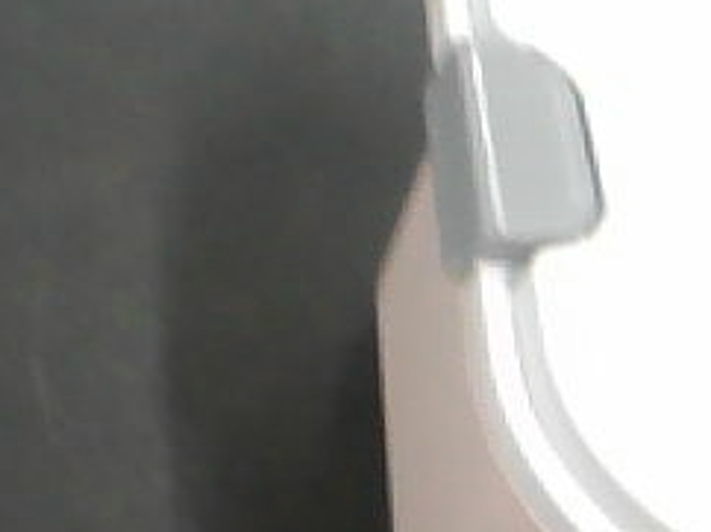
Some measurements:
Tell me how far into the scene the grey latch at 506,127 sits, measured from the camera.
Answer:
34.6 cm
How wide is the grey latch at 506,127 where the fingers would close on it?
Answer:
3.7 cm
